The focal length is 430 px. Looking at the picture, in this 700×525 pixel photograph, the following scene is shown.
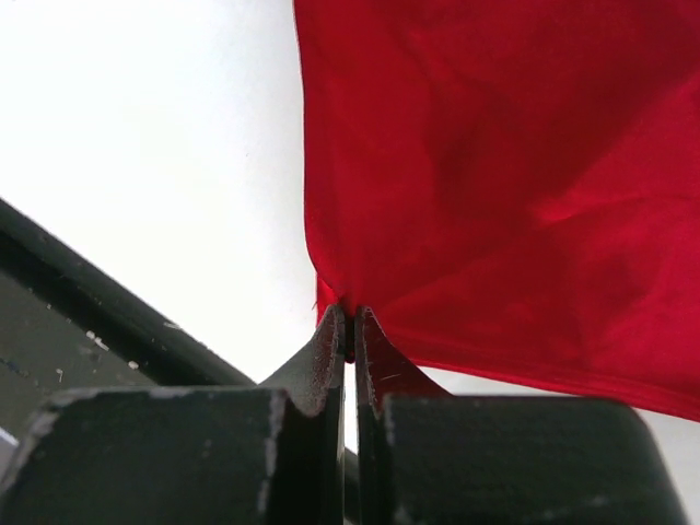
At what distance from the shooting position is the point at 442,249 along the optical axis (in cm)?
17.3

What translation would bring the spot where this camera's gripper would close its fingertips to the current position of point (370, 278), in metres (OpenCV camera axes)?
(0.008, -0.012, 0.031)

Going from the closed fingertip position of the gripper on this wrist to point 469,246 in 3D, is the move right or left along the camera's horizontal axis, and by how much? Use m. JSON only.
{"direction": "right", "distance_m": 0.047}

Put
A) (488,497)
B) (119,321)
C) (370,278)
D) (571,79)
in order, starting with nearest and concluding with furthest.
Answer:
(488,497) → (571,79) → (370,278) → (119,321)

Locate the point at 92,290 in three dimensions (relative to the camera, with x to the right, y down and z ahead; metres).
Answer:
(-0.150, 0.014, 0.241)

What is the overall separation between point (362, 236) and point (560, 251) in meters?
0.078

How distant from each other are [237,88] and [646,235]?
0.564 feet

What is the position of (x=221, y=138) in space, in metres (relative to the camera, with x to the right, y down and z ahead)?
(-0.059, -0.056, 0.188)

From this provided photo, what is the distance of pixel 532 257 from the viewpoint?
17.0 centimetres

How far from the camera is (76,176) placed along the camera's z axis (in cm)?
21.3

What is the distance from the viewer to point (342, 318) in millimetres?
127

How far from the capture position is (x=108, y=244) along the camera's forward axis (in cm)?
22.2

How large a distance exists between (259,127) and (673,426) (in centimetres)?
22.0

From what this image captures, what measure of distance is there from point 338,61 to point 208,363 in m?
0.171

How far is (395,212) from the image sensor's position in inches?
6.75

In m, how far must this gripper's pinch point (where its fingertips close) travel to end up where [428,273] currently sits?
0.044

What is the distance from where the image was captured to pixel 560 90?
14.8cm

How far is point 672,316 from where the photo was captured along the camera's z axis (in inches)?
6.49

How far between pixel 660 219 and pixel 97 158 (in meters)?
0.245

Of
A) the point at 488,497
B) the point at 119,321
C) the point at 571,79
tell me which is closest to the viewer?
the point at 488,497

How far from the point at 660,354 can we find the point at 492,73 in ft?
0.423

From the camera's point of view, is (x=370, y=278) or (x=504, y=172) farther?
(x=370, y=278)

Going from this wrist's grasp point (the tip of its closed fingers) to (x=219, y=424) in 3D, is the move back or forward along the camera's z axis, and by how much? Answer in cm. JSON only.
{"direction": "back", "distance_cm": 11.7}

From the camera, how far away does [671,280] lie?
161 millimetres

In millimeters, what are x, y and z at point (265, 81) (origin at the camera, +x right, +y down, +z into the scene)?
(-37, -76, 175)

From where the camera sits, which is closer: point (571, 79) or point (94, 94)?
point (571, 79)

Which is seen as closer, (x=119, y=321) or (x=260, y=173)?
(x=260, y=173)
